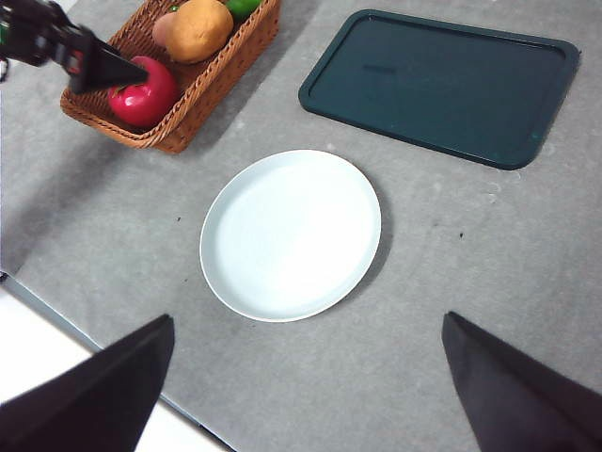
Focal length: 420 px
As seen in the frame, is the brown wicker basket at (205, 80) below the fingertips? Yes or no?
No.
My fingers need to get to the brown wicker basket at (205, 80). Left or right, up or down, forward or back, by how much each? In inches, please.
Shift 4.6 in left, 2.0 in up and 15.9 in forward.
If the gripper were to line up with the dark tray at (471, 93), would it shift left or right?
Right.
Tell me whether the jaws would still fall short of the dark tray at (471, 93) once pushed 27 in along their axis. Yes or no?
No.
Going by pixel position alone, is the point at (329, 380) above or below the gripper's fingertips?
In the shot, the point at (329, 380) is below the gripper's fingertips.
